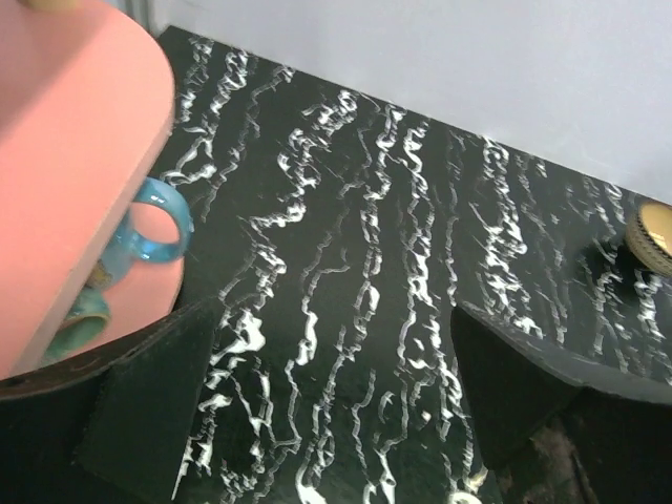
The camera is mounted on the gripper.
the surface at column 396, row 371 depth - 38.0 centimetres
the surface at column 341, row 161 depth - 51.5 centimetres
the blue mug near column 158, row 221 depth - 35.9 centimetres
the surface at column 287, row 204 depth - 45.3 centimetres
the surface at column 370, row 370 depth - 37.3 centimetres
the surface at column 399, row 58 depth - 56.1 centimetres
